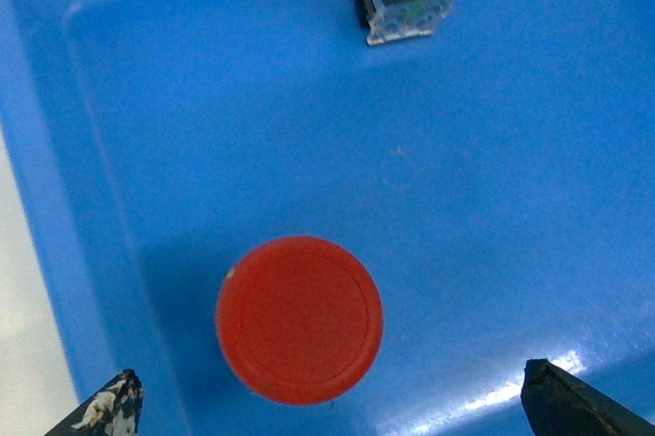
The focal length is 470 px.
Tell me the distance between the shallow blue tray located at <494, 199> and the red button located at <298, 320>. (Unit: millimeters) approx 136mm
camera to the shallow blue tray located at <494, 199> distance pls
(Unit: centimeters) 20.1cm.
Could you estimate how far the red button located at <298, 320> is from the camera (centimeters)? 10.6cm.
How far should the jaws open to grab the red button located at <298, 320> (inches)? About 1.5in.
